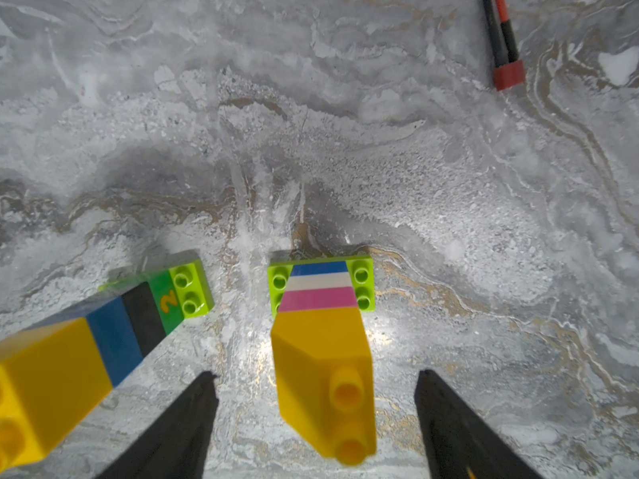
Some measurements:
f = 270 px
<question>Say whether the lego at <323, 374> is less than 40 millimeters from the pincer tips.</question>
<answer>Yes.</answer>
